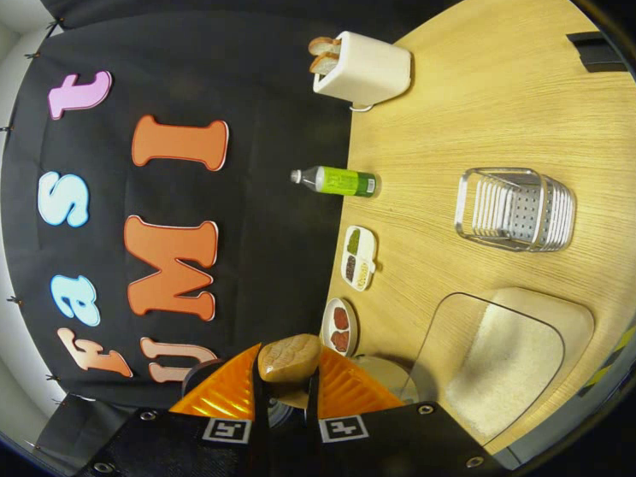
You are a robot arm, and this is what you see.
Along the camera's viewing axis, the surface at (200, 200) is 26.9 inches out.
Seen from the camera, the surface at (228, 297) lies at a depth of 30.7 inches.
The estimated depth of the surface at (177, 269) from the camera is 28.1 inches.
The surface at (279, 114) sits 26.5 inches from the camera.
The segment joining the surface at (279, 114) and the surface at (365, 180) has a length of 13.7 inches.
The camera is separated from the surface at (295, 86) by 25.9 inches.
